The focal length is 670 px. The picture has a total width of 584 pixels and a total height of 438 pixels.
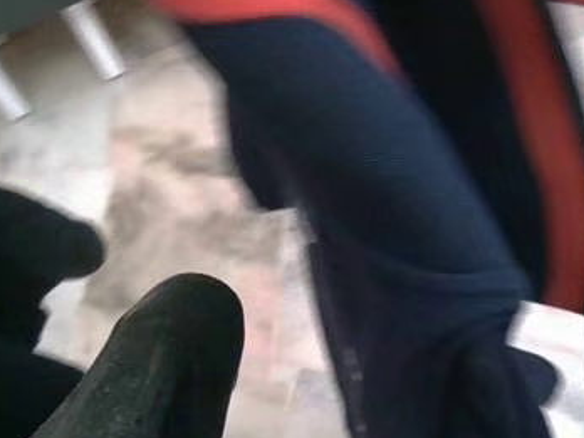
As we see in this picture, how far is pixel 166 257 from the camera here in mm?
1010

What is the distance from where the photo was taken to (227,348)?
0.100 meters

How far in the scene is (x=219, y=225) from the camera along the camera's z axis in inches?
40.24

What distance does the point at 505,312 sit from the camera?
10.7cm

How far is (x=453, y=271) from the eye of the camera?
10.9 centimetres

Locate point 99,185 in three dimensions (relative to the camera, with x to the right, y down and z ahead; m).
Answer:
(-0.302, -0.050, 1.119)

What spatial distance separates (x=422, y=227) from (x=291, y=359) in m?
0.787

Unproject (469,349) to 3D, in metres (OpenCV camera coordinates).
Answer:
(0.030, 0.022, 0.110)

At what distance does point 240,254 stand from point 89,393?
3.018 feet

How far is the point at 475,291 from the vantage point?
0.107m

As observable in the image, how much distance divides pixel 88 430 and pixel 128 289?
96.2cm

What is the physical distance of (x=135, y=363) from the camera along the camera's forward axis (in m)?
0.070

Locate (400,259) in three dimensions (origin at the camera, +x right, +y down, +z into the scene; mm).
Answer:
(18, 7, 112)

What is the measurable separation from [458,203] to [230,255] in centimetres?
88.5

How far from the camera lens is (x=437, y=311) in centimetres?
11.1

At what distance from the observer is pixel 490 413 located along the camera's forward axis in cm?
10.9
